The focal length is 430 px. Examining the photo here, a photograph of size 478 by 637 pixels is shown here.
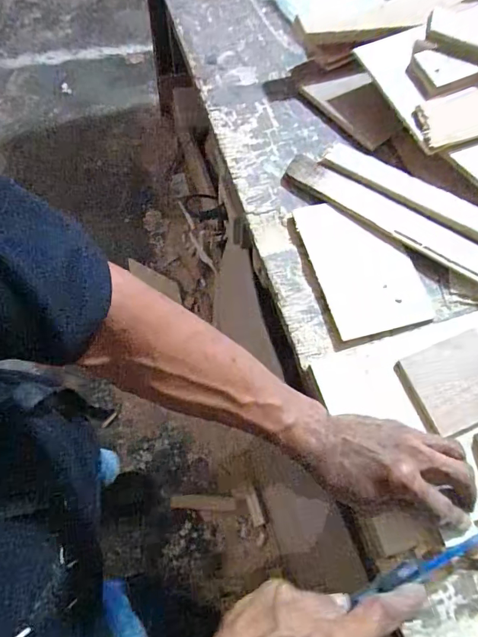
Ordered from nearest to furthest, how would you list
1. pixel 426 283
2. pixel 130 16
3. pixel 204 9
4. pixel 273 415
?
pixel 273 415 < pixel 426 283 < pixel 204 9 < pixel 130 16

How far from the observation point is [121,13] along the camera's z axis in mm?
1957

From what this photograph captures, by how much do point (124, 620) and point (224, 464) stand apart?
61.4cm

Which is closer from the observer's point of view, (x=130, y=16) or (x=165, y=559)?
(x=165, y=559)

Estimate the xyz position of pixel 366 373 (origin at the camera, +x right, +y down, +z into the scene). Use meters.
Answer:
(0.124, 0.052, 0.429)

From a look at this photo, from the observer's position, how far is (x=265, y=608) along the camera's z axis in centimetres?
26.5

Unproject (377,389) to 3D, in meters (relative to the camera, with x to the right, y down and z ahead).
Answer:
(0.133, 0.067, 0.422)

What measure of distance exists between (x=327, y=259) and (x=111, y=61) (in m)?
1.848

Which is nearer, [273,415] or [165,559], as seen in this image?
[273,415]

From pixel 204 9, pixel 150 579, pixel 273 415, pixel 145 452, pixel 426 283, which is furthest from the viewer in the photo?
pixel 145 452

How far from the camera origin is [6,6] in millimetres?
2030

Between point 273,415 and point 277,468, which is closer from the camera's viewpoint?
point 273,415

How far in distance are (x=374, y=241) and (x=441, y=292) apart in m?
0.092

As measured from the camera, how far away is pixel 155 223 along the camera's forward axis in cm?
149.9

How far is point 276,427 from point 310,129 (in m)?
0.405

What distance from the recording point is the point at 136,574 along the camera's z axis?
109.6cm

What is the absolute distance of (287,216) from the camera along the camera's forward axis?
50.8cm

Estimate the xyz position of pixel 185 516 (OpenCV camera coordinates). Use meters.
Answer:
(-0.140, 0.518, 1.165)

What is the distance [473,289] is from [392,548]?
28.1 centimetres

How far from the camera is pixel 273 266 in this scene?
48.2 cm

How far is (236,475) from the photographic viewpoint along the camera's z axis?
119.6 cm

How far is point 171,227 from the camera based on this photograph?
1463 mm

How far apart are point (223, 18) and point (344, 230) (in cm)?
41.1
